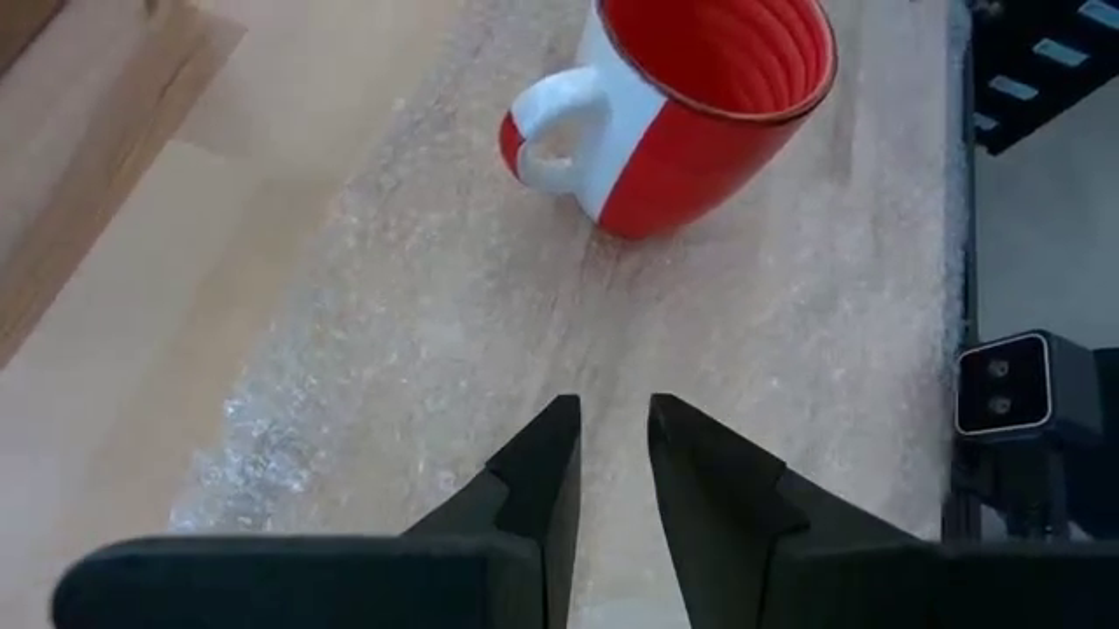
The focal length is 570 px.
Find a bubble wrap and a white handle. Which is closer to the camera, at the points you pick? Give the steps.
Bubble wrap: at (472, 308), depth: about 25.5 cm
White handle: at (565, 96), depth: about 20.0 cm
Depths: 20.0 < 25.5
Closer: white handle
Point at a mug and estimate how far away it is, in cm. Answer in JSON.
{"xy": [696, 81], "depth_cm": 24.6}
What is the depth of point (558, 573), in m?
0.062
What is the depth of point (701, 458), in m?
0.077
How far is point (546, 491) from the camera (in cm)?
6.7
